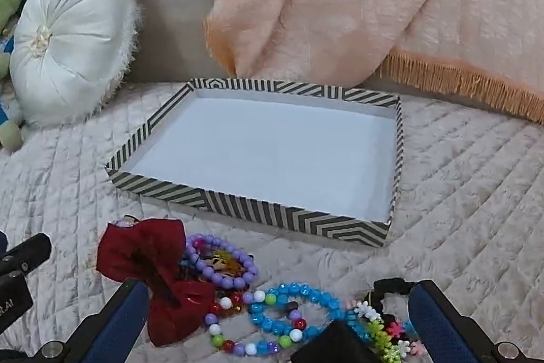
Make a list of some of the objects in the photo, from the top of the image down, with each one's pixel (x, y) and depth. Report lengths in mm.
dark red bow: [150, 251], 224 mm
multicolored bead bracelet: [220, 262], 268 mm
blue bead bracelet: [282, 296], 238 mm

